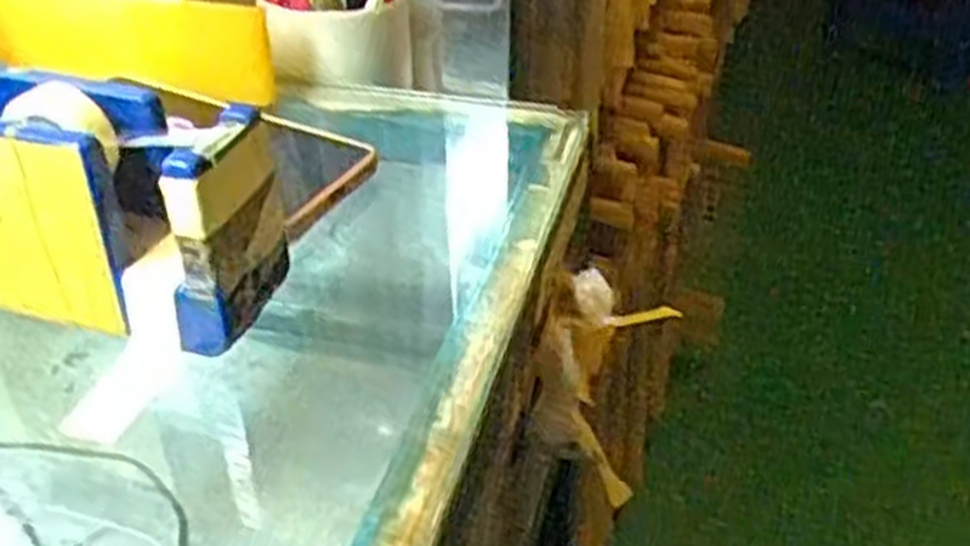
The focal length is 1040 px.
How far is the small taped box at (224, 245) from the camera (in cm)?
35.9
